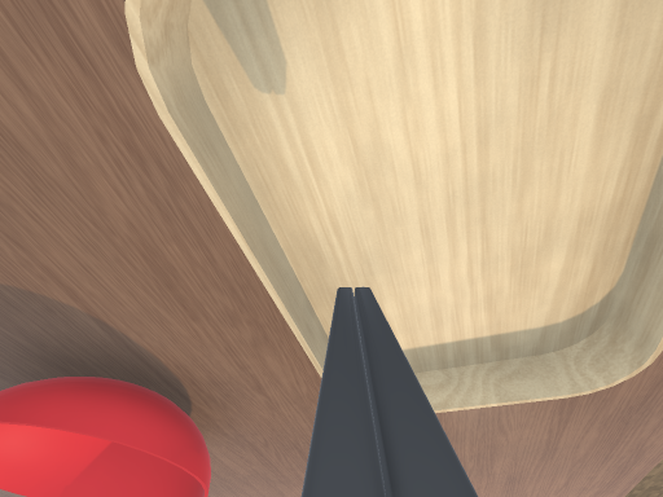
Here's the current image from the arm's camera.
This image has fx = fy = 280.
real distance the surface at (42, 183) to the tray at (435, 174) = 0.19 meters
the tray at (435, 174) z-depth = 0.13 meters
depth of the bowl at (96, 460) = 0.29 meters
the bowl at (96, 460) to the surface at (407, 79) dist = 0.43 meters
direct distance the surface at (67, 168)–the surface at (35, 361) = 0.20 meters
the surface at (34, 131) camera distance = 0.12 meters
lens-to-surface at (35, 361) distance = 0.23 meters
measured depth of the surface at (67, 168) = 0.13 meters
